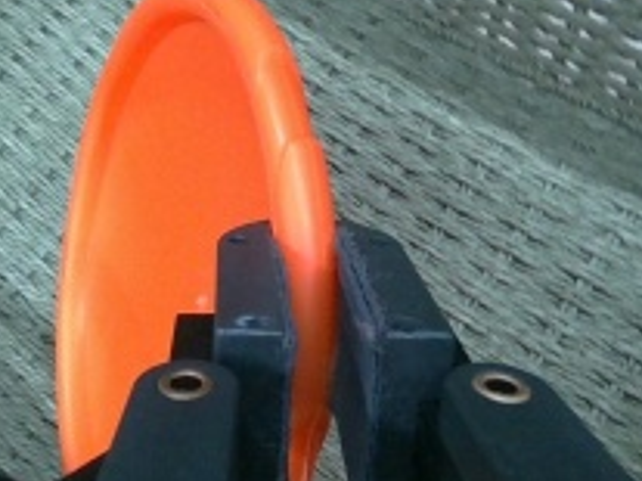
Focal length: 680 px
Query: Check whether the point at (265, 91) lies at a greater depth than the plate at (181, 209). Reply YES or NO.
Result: NO
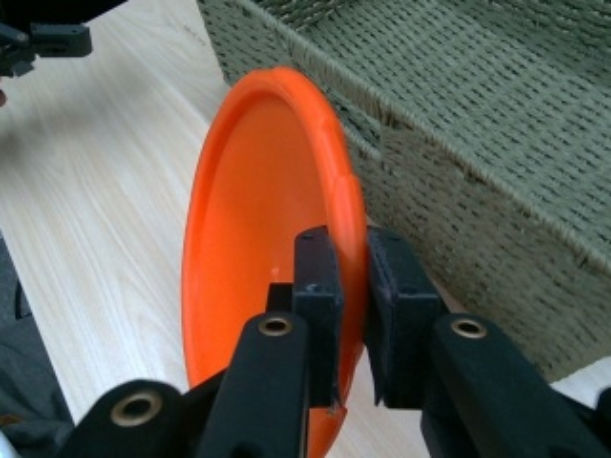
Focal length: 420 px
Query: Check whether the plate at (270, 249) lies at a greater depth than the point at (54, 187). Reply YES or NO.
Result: NO
